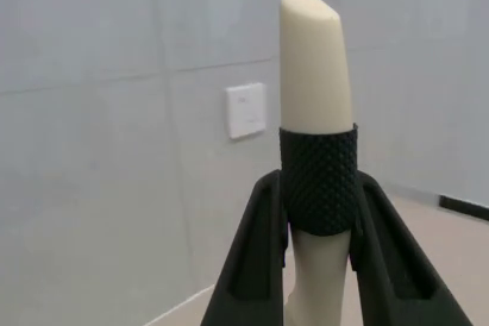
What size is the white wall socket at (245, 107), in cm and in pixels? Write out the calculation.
Physical size ≈ 8.2 cm
Opposite edges: (244, 85), (248, 135)
Size in the image = sqrt((248 - 244)^2 + (135 - 85)^2) = 50 px
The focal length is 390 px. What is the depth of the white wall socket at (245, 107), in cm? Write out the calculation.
Distance = focal length * physical size / size in the image = 390 * 8.2 / 50 = 64.0 cm
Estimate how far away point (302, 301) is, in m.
0.11
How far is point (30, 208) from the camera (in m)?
0.45
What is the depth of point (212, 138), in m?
0.62
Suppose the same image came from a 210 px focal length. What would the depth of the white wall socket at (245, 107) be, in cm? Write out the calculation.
Distance = focal length * physical size / size in the image = 210 * 8.2 / 50 = 34.4 cm
